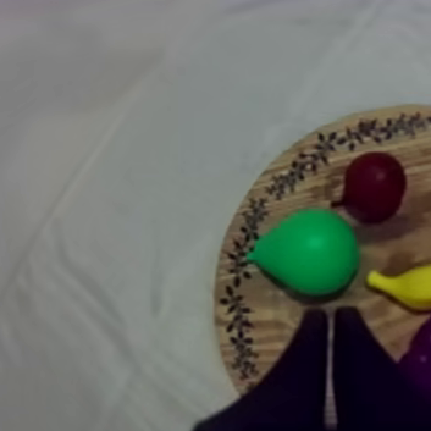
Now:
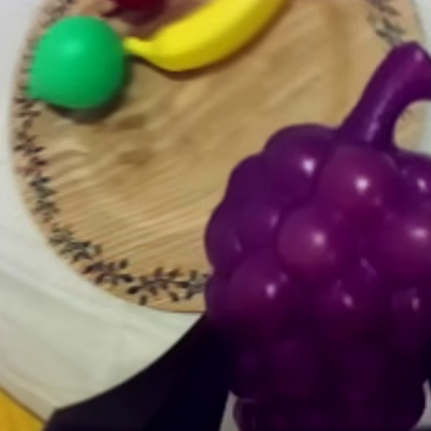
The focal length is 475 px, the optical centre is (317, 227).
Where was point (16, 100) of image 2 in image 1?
[228, 254]
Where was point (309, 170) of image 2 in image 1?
moved
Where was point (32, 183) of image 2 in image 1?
[233, 339]
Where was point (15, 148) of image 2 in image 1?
[220, 300]
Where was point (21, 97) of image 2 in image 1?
[234, 253]
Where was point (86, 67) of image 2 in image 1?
[325, 265]
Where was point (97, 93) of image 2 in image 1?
[327, 288]
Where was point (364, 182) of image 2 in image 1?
moved
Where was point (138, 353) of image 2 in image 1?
out of view
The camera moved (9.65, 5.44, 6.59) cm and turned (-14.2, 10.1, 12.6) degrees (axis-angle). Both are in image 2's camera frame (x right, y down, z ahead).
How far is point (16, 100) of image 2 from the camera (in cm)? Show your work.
In image 1: (228, 254)
Lens distortion: too large to triangulate
Estimated depth: about 32.6 cm
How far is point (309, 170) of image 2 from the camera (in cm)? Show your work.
In image 1: it moved, so can't triangulate
Estimated depth: about 10.9 cm
